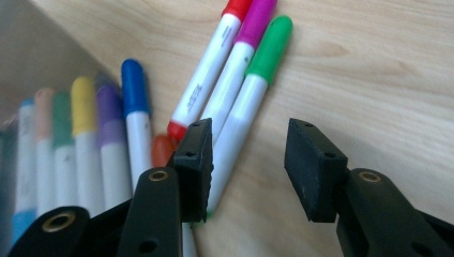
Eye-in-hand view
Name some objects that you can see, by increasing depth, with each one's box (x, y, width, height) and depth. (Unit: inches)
1. green marker: [208, 16, 85, 200]; 5.5 in
2. orange marker: [151, 134, 27, 33]; 5.6 in
3. purple marker: [201, 0, 75, 147]; 5.6 in
4. purple marker: [96, 85, 37, 124]; 5.7 in
5. red marker: [167, 0, 85, 141]; 5.8 in
6. blue marker: [12, 100, 25, 144]; 5.8 in
7. green marker: [52, 92, 26, 115]; 5.9 in
8. blue marker: [121, 59, 31, 132]; 6.1 in
9. yellow marker: [71, 76, 26, 60]; 6.4 in

